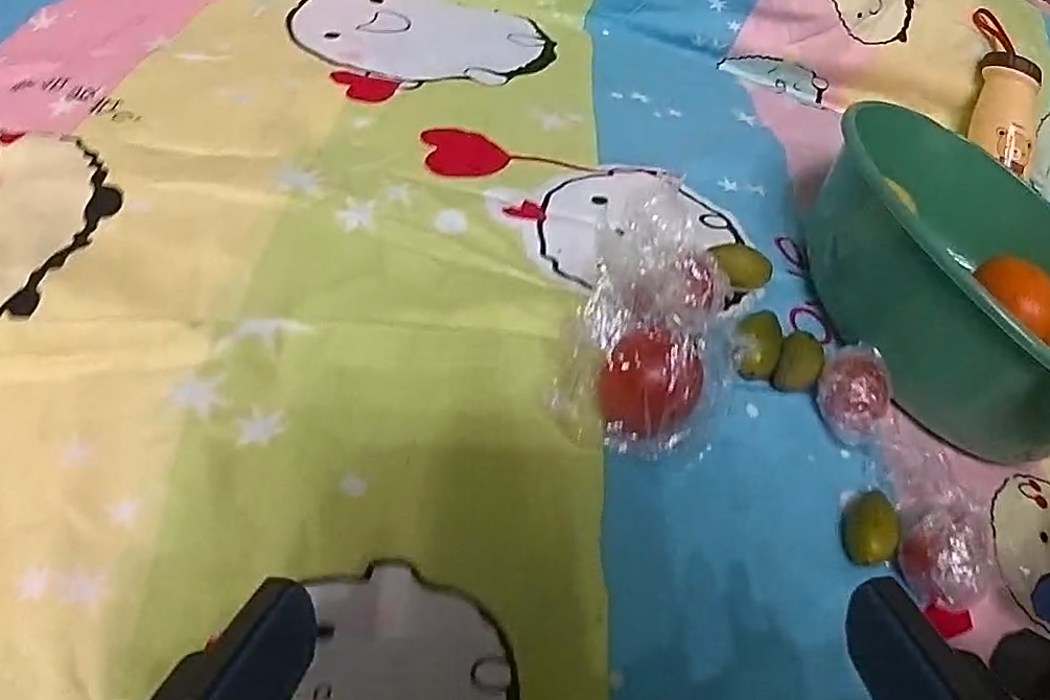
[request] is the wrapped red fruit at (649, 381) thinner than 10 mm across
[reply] No
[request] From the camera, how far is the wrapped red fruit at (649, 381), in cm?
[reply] 19.0 cm
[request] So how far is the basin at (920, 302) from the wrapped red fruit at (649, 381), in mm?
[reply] 115 mm
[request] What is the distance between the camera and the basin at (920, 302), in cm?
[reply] 21.7 cm
